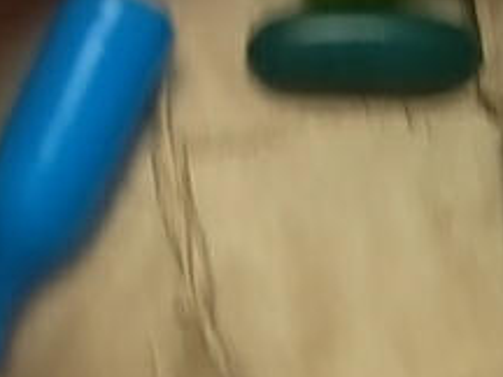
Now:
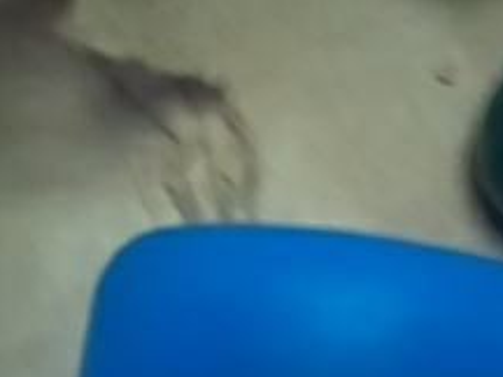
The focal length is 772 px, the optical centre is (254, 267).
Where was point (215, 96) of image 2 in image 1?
[169, 8]
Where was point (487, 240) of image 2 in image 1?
[250, 76]
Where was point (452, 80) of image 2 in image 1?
[254, 19]
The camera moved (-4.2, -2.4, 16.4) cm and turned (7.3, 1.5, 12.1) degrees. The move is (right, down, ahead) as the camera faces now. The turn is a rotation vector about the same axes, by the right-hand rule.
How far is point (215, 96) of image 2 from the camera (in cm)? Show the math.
In image 1: (169, 8)
Lens distortion: small
Corrected for the turn = (169, 8) rotated by (-7.3, -1.5, -12.1) degrees = (111, 137)
Disparity in x = 111 - 215 = -104 px
Pixels from centre = 111 - 254 = -143 px
Depth = (focal length * move right - pixels from centre * move ahead) / disparity = (772 * (-4.2) - (-143) * 16.4) / (-104) = (-3242.4 - (-2345.2)) / (-104) = -897.2 / (-104) = 8.6 cm
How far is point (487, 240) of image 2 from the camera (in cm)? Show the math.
In image 1: (250, 76)
Lens distortion: small
Corrected for the turn = (250, 76) rotated by (-7.3, -1.5, -12.1) degrees = (201, 184)
Disparity in x = 201 - 487 = -286 px
Pixels from centre = 201 - 254 = -53 px
Depth = (focal length * move right - pixels from centre * move ahead) / disparity = (772 * (-4.2) - (-53) * 16.4) / (-286) = (-3242.4 - (-869.2)) / (-286) = -2373.2 / (-286) = 8.3 cm
